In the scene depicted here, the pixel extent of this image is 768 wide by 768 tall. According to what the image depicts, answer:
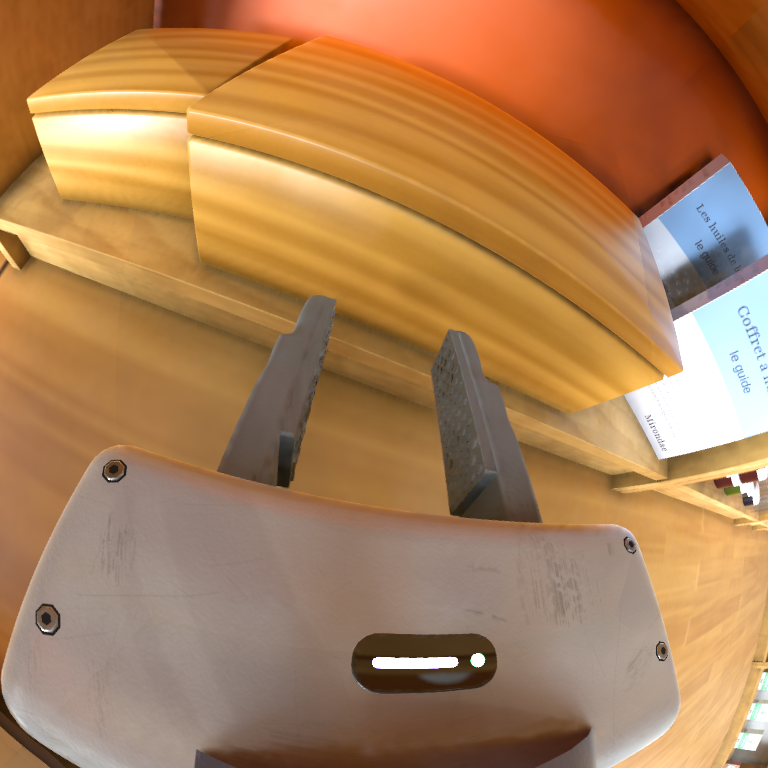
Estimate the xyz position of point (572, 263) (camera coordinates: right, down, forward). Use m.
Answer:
(0.087, -0.056, 0.135)

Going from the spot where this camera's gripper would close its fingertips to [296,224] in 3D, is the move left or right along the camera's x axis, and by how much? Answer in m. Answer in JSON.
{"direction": "left", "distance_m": 0.042}

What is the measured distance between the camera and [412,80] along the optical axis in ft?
0.504

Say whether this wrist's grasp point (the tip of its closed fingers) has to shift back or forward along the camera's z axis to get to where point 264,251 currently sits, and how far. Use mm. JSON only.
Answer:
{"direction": "forward", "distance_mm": 23}

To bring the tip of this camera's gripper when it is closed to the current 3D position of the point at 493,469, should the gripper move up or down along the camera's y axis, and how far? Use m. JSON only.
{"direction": "down", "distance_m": 0.047}

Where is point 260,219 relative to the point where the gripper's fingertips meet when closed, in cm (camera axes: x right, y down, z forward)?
(-6.1, -5.4, 0.2)

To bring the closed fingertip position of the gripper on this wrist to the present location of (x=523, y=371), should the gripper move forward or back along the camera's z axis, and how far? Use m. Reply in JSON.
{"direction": "forward", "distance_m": 0.071}

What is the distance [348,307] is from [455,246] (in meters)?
0.082

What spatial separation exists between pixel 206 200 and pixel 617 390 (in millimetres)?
278

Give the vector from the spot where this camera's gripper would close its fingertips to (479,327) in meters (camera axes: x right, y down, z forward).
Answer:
(0.053, -0.006, 0.042)

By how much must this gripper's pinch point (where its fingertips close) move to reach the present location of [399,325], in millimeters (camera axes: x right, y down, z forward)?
(8, -10, 60)

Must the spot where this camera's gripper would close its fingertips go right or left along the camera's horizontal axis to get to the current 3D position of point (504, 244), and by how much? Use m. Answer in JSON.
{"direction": "right", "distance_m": 0.049}

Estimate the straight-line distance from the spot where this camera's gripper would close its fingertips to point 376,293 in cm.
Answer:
4.4

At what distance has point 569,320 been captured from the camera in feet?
0.517

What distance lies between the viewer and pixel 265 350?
27.8 cm

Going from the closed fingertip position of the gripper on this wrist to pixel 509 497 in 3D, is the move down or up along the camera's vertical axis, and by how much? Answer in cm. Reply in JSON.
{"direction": "down", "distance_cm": 5.2}

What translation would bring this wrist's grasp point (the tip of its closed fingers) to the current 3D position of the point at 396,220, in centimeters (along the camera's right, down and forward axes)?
(0.4, -4.3, -1.2)

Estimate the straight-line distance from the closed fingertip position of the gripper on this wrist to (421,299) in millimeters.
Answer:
42

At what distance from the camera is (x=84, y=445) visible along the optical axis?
0.197 metres

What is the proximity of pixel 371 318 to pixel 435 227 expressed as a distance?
0.272ft
